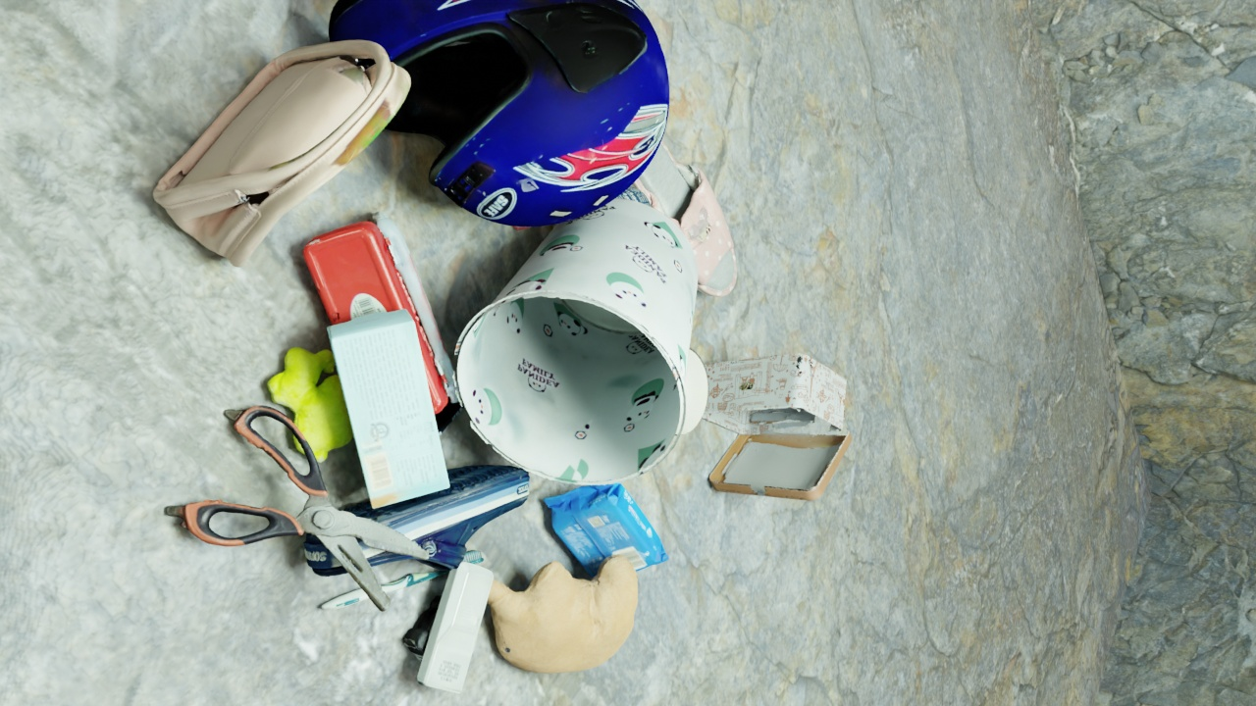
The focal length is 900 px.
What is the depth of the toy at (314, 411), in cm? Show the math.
Edges: (284, 354), (351, 440)
Real size across the view ~ 10.2 cm
Size in the image = sqrt((351 - 284)**2 + (440 - 354)**2) = 109 px
Distance = focal length * real size / size in the image = 900 * 10.2 / 109 = 84.2 cm
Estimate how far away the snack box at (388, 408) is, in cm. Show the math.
Edges: (369, 313), (414, 498)
Real size across the view ~ 17.7 cm
Size in the image = sqrt((414 - 369)**2 + (498 - 313)**2) = 190 px
Distance = focal length * real size / size in the image = 900 * 17.7 / 190 = 83.8 cm
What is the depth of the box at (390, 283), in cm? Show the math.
Edges: (362, 220), (444, 427)
Real size across the view ~ 22.2 cm
Size in the image = sqrt((444 - 362)**2 + (427 - 220)**2) = 223 px
Distance = focal length * real size / size in the image = 900 * 22.2 / 223 = 89.6 cm
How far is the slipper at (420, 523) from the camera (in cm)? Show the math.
Edges: (305, 558), (529, 479)
Real size across the view ~ 23.4 cm
Size in the image = sqrt((529 - 305)**2 + (558 - 479)**2) = 238 px
Distance = focal length * real size / size in the image = 900 * 23.4 / 238 = 88.5 cm
